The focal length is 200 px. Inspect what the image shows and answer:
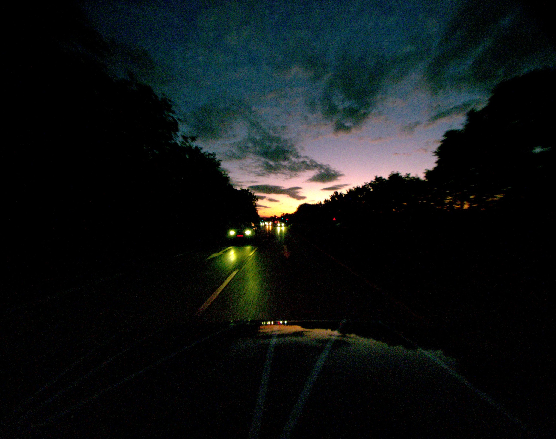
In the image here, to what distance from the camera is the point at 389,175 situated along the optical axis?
31.9m

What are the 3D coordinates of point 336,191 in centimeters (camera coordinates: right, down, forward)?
(1747, -908, 5967)

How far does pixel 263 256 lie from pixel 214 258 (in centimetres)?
234

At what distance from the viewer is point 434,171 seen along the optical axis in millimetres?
19921

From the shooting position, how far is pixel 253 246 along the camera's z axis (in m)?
13.3

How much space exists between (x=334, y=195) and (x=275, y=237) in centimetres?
4362

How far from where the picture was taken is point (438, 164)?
2075 cm

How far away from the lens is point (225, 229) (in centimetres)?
3978

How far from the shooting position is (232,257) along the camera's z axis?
31.4ft

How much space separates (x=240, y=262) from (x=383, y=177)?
34.0 meters

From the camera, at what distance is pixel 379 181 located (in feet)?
112

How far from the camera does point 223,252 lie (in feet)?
36.5

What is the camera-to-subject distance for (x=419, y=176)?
79.0 feet

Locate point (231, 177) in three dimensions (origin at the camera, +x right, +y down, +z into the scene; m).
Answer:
(-9.22, -8.55, 37.80)

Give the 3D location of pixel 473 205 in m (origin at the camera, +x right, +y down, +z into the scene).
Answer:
(18.67, -1.56, 18.72)

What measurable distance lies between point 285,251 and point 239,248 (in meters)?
3.39
